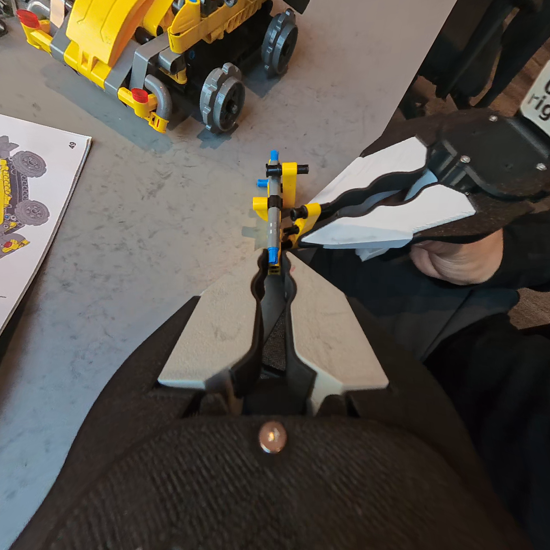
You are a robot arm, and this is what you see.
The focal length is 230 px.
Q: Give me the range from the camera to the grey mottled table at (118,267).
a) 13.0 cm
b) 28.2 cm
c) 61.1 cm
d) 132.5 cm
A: a)
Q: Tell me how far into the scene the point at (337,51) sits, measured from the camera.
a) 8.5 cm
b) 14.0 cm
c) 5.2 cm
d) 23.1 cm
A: d)
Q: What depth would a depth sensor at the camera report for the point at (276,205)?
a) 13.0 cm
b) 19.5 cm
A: a)
